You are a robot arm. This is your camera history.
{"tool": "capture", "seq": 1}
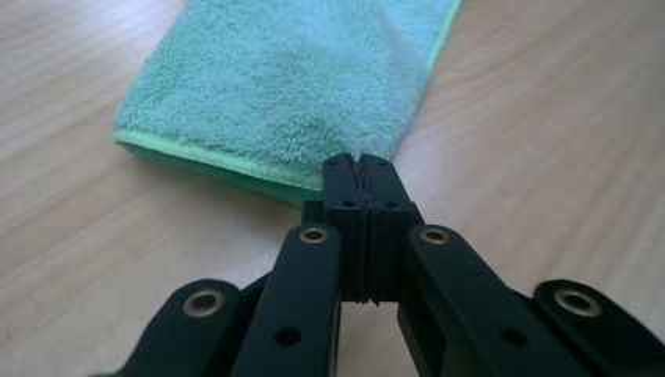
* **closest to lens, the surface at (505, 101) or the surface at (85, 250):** the surface at (85, 250)
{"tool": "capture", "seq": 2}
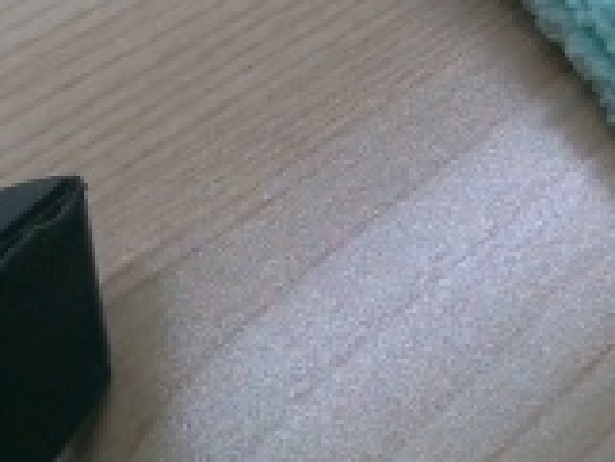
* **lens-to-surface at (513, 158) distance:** 4.1 inches
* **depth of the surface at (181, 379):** 3.9 inches
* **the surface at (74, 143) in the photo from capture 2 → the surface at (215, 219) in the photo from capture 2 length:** 0.9 inches
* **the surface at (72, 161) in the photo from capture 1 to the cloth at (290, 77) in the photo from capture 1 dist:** 4.2 inches
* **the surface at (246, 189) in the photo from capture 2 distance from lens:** 4.3 inches
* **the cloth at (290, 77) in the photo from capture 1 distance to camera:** 6.3 inches
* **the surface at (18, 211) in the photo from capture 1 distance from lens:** 5.6 inches
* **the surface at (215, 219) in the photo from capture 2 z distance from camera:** 4.2 inches
